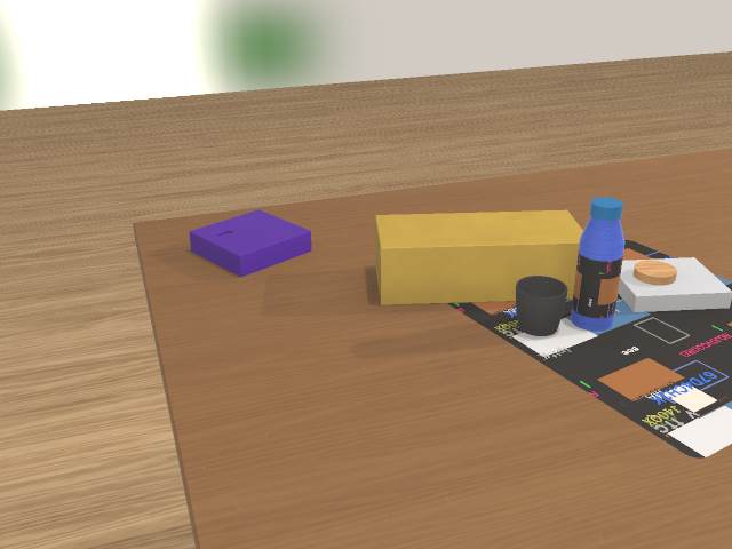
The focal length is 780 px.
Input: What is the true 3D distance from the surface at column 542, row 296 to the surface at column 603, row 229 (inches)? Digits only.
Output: 4
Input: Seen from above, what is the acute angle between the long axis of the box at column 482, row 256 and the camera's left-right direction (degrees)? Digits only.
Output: 3
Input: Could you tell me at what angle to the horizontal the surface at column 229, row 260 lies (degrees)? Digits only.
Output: 90
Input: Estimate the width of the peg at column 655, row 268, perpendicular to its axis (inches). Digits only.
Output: 2
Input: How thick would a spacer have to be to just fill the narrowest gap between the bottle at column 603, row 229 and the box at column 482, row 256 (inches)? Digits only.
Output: 1
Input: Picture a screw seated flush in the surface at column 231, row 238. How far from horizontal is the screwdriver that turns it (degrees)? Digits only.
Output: 87
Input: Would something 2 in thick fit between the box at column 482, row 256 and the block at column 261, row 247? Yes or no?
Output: yes
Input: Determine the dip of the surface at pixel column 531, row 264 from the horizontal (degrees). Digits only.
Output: 90
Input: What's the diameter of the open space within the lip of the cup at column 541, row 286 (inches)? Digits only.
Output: 2
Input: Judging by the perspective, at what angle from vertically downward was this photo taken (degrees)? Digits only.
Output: 65
